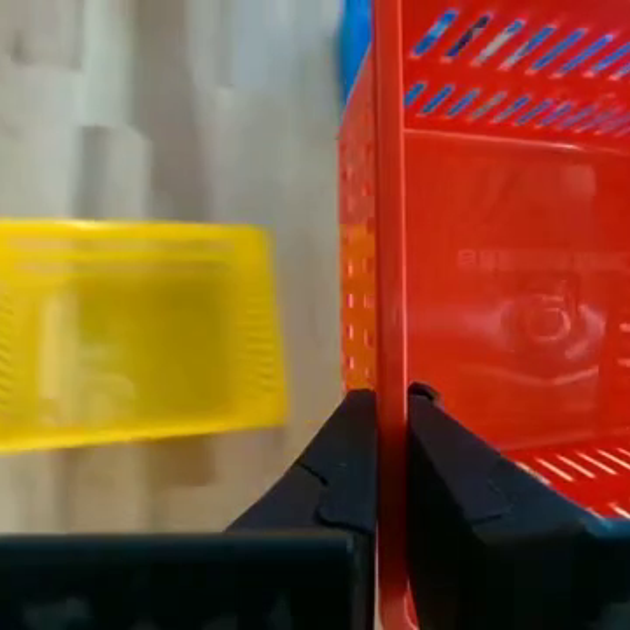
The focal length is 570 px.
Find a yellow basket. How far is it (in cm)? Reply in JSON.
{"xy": [126, 347], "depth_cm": 33.9}
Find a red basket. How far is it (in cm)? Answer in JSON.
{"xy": [608, 216], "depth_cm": 22.6}
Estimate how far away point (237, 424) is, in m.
0.299
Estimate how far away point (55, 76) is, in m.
0.370
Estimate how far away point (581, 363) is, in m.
0.226
